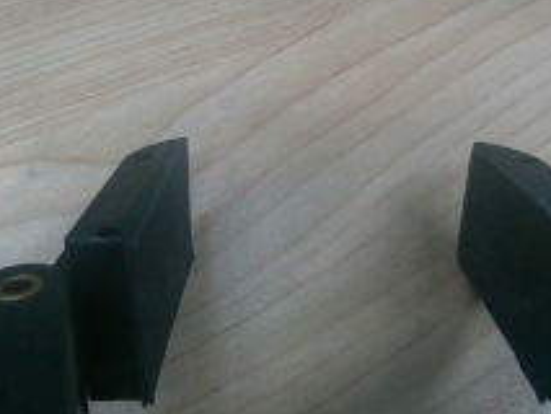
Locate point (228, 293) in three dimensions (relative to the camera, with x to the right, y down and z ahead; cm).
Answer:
(-0.9, 1.6, 10.6)

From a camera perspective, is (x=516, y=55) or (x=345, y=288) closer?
(x=345, y=288)

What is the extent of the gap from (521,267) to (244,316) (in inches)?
1.92

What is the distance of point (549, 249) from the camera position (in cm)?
7.2

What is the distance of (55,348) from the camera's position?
5.6 centimetres

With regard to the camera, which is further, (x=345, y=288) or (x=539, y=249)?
(x=345, y=288)

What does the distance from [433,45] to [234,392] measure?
90 millimetres

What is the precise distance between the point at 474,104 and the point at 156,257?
0.084 meters

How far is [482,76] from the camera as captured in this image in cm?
12.8

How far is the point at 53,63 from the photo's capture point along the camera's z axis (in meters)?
0.128

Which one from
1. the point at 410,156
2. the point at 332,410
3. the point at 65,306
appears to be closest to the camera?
the point at 65,306

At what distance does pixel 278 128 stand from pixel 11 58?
65 mm

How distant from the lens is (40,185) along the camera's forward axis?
115 millimetres

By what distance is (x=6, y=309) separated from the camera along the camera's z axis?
2.41 inches

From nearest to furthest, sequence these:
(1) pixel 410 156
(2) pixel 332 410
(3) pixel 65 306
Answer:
(3) pixel 65 306
(2) pixel 332 410
(1) pixel 410 156

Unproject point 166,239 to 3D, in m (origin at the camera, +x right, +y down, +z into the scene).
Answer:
(-0.016, 0.005, 0.082)

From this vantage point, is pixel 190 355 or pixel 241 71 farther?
pixel 241 71

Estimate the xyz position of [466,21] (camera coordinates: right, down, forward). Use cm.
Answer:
(4.7, -4.6, 13.5)

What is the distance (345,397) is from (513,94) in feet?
0.253

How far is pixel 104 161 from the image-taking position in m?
0.117

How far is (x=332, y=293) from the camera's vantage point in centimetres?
10.6

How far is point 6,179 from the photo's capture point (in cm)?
11.5

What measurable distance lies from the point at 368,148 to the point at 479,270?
0.038m
